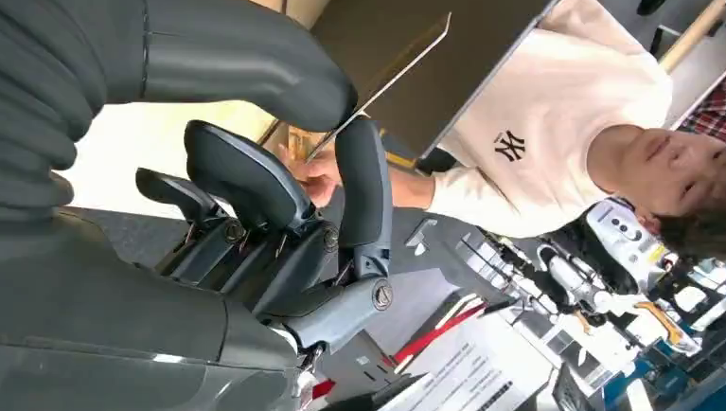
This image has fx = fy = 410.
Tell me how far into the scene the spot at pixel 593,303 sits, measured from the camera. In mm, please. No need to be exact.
roughly 1781 mm
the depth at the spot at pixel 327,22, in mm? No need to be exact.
roughly 467 mm
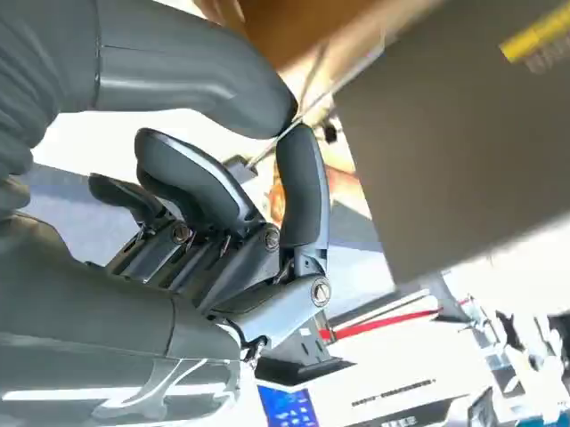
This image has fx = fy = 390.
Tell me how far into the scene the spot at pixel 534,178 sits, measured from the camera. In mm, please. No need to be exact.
roughly 246 mm
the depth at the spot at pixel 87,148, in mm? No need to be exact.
roughly 406 mm
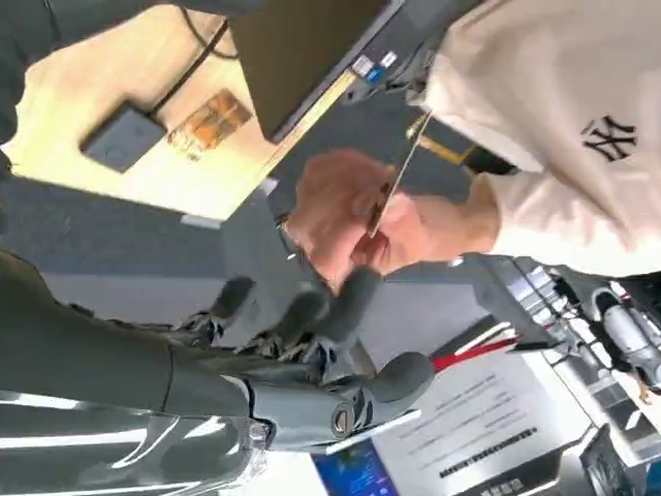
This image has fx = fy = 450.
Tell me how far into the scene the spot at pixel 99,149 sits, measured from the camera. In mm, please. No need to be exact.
roughly 417 mm
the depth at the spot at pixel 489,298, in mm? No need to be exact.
roughly 3402 mm
